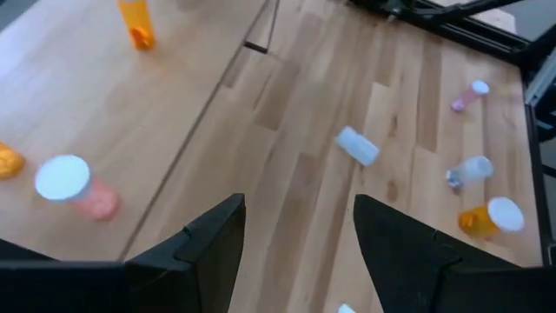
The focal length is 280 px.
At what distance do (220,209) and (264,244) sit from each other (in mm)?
288

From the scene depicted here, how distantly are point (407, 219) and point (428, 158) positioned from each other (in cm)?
43.6

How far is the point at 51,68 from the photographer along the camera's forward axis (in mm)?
240

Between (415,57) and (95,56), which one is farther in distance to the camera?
(415,57)

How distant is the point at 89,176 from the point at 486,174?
473 millimetres

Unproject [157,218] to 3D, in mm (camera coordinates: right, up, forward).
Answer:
(-153, -74, 350)

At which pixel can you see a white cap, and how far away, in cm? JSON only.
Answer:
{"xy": [75, 184], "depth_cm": 15.4}

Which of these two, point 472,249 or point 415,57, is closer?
point 472,249

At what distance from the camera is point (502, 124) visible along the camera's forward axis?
0.529 m

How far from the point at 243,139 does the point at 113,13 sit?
214 millimetres

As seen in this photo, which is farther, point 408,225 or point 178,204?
point 178,204

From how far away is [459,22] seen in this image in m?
0.603

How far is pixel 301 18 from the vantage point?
0.550 m

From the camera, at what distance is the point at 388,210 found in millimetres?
89

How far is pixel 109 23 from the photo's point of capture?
0.269 metres

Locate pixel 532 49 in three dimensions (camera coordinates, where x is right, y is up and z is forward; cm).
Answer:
(52.6, 22.8, 58.2)

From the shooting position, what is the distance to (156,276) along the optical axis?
0.140 ft

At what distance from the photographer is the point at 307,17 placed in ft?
1.817
